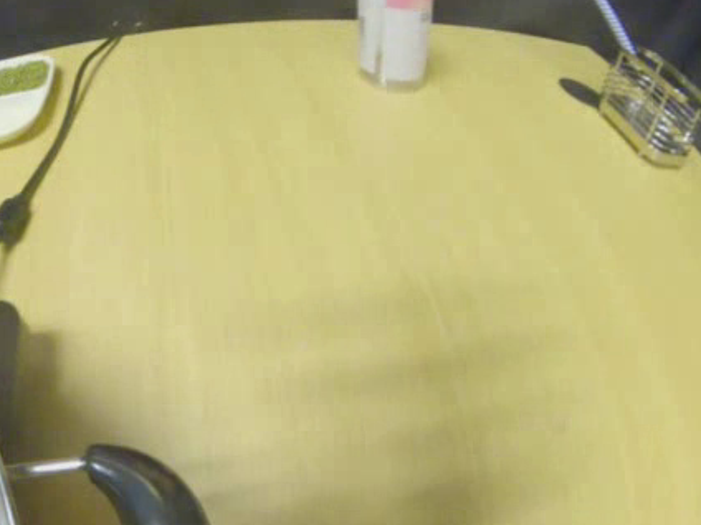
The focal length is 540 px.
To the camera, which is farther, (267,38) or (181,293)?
(267,38)

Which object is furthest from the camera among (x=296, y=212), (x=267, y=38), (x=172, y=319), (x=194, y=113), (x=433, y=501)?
(x=267, y=38)

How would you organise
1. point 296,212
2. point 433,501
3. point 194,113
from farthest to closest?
point 194,113 → point 296,212 → point 433,501

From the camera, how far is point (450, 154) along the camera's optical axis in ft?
1.328

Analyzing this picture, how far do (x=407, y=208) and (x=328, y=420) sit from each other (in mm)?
172

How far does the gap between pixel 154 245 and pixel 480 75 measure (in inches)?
15.78

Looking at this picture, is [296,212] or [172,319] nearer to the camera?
[172,319]

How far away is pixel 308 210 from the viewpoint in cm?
33.9

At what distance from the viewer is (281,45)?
50.7 centimetres

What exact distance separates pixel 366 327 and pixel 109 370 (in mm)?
138

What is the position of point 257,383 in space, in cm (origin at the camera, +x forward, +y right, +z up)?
(25.1, -4.4, -6.7)

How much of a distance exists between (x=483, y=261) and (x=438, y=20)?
1.442ft

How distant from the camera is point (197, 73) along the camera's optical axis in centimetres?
45.1

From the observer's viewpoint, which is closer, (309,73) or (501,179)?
(501,179)

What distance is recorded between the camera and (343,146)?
392mm

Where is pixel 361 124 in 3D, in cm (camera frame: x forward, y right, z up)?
(41.5, 1.7, 12.2)

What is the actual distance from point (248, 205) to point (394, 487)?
0.683ft

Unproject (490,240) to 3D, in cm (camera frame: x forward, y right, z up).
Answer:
(34.7, 9.5, 1.9)

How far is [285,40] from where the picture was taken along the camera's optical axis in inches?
20.36

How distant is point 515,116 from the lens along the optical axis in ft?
1.529

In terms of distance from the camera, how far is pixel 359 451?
237 mm

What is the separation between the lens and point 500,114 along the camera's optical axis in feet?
1.520

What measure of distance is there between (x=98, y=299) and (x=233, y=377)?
94mm
